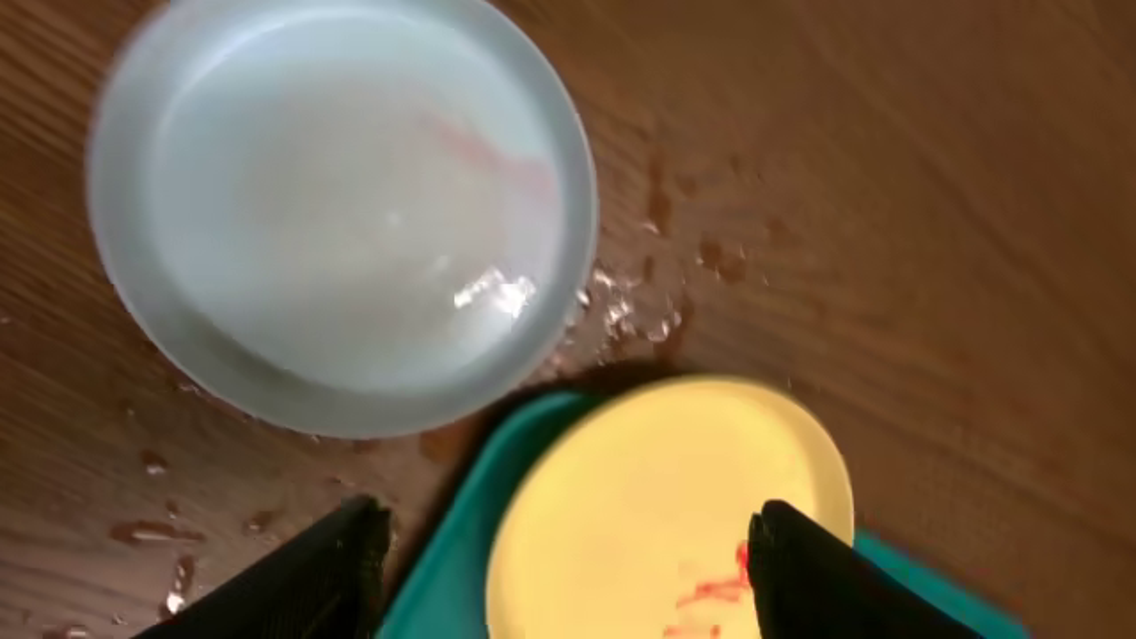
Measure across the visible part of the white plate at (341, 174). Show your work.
True span ≈ 18.9 cm
Edge pixels: (93, 218), (595, 218)
Span in pixels = 595 - 93 = 502 px
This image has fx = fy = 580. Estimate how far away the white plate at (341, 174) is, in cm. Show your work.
Distance = focal length · true span / span in pixels = 580 · 18.9 / 502 = 21.8 cm
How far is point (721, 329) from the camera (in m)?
0.299
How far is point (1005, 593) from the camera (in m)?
0.385
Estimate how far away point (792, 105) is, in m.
0.300
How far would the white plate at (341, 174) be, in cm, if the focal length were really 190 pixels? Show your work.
Distance = focal length · true span / span in pixels = 190 · 18.9 / 502 = 7.2 cm
